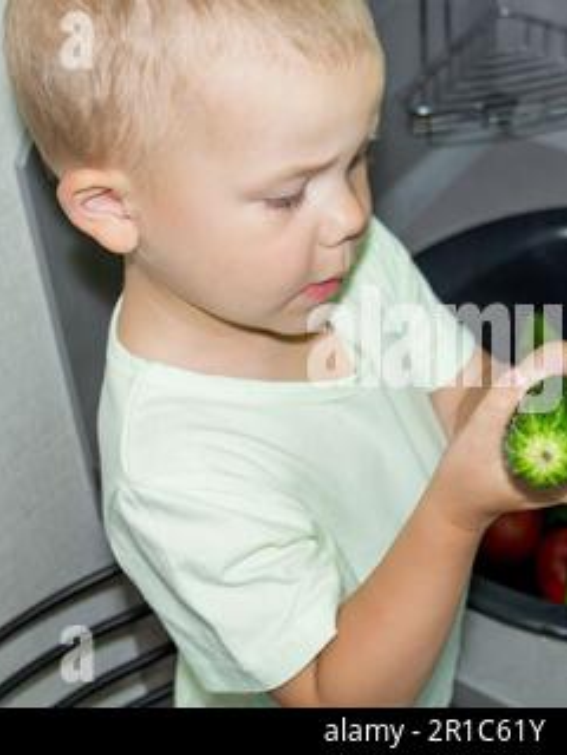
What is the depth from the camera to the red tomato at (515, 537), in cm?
141.1
